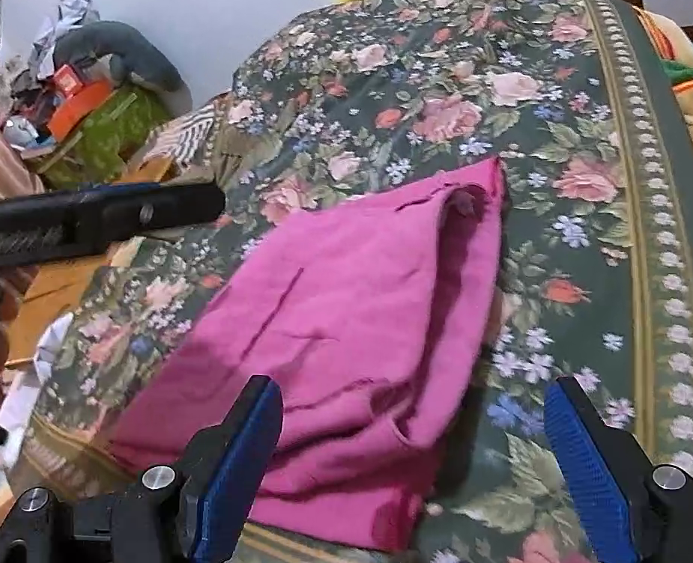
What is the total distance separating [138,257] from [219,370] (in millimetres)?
426

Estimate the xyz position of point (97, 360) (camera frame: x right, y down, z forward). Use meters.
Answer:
(-0.225, 0.070, 0.370)

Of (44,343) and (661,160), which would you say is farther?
(44,343)

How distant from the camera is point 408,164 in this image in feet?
1.315

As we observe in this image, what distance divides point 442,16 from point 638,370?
66.3 cm

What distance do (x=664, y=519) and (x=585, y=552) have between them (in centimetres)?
10.5

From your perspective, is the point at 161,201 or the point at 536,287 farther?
the point at 536,287

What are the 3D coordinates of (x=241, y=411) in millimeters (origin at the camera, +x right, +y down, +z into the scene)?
(-24, 29, 100)

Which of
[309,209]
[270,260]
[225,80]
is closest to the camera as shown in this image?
[270,260]

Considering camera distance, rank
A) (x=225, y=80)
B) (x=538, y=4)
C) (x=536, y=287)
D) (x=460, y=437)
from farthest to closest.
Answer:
(x=225, y=80) > (x=538, y=4) > (x=536, y=287) > (x=460, y=437)

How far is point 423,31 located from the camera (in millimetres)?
632

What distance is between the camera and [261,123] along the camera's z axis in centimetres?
74.1

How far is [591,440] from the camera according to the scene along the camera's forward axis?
7.9 centimetres

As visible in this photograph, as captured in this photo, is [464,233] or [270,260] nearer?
[464,233]

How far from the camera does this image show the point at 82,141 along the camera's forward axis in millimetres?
1442

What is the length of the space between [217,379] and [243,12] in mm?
1645

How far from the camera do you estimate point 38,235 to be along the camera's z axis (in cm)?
11.8

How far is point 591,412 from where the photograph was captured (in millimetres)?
88

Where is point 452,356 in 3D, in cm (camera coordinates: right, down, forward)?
(4.9, 3.5, 21.1)

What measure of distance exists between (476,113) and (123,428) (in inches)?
14.79

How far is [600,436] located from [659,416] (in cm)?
12.8

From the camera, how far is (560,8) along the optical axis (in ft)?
1.503

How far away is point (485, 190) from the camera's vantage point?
11.07 inches
